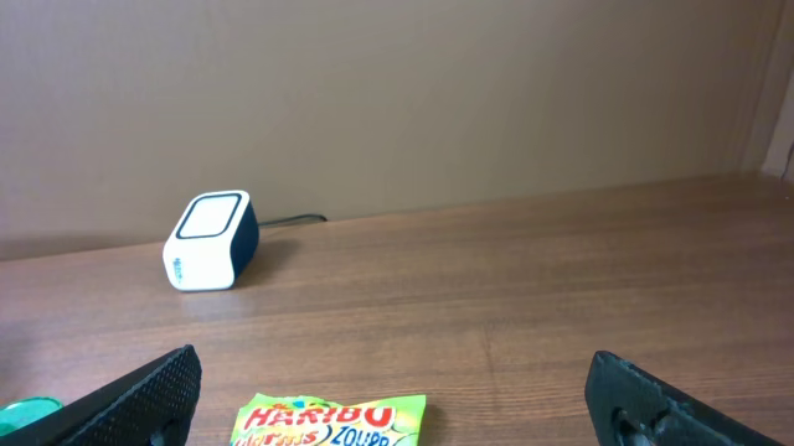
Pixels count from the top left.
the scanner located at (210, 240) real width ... 11.0 cm.
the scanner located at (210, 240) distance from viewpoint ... 48.2 cm.
